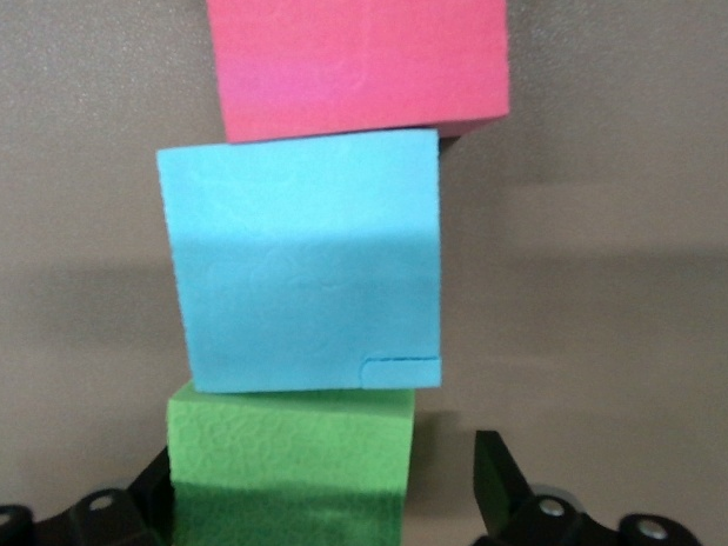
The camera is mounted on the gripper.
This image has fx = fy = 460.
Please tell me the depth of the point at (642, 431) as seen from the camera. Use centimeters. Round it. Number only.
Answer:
17
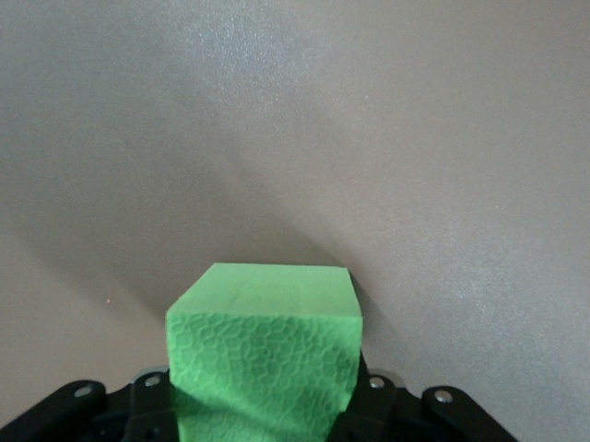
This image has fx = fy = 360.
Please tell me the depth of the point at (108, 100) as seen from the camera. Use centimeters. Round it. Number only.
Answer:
16
